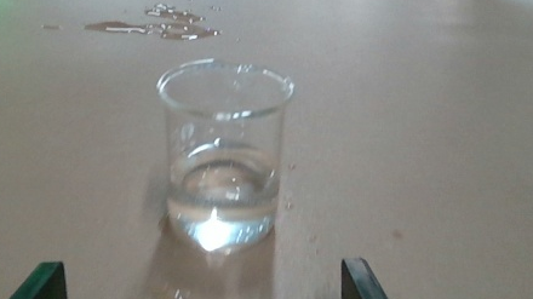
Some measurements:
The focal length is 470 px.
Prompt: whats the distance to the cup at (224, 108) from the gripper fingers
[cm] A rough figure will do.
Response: 14

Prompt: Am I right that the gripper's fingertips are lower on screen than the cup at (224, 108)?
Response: yes

